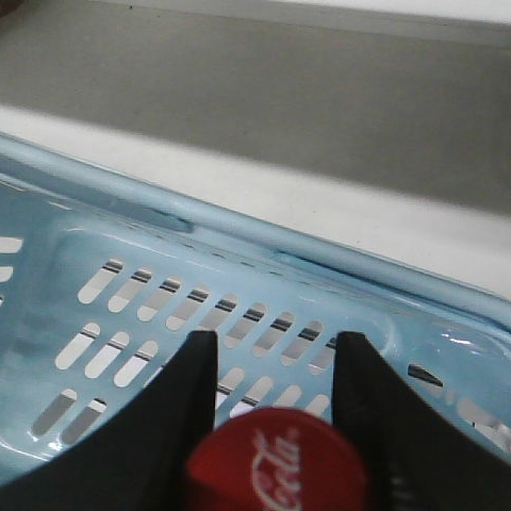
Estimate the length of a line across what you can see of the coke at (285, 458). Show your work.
True size ≈ 2.3 cm
Opposite edges: (188, 458), (360, 458)
Apparent size = 360 − 188 = 172 px
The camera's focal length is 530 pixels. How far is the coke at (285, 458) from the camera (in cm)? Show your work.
Distance = focal length × true size ÷ apparent size = 530 × 2.3 ÷ 172 = 7.1 cm
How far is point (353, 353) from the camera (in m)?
0.108
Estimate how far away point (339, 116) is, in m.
0.498
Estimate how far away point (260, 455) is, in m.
0.074
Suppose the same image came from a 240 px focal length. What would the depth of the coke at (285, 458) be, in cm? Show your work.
Distance = focal length × true size ÷ apparent size = 240 × 2.3 ÷ 172 = 3.2 cm
